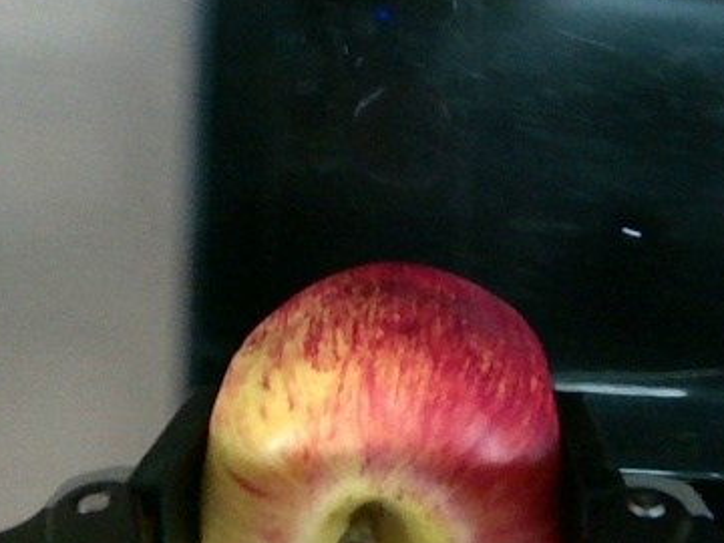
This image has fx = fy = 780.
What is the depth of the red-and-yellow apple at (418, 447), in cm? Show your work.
True size ~ 6.2 cm
Endpoints: (208, 447), (558, 447)
Apparent size = 558 - 208 = 350 px
Depth = focal length * true size / apparent size = 780 * 6.2 / 350 = 13.8 cm
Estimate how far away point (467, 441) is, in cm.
13.0
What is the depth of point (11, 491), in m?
0.337
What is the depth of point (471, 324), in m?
0.147
